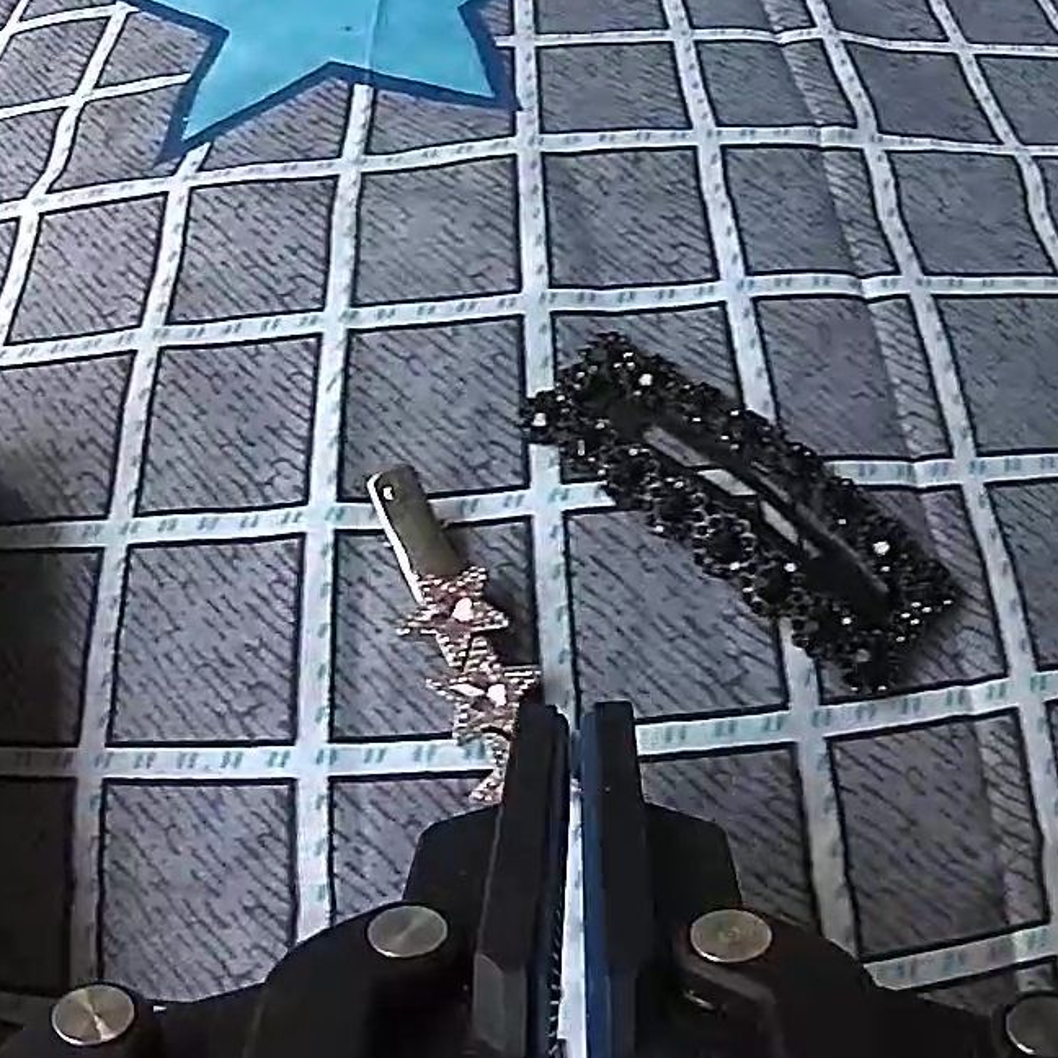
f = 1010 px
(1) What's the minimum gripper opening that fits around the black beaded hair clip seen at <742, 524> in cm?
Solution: roughly 2.9cm
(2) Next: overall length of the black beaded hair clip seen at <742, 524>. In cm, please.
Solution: roughly 7.9cm
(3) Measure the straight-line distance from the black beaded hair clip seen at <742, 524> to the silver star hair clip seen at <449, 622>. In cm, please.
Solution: roughly 5.1cm
